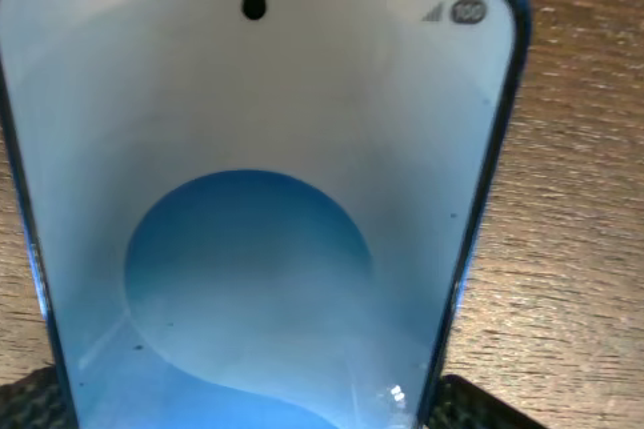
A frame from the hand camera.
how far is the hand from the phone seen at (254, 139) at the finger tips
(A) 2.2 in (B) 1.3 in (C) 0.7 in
A
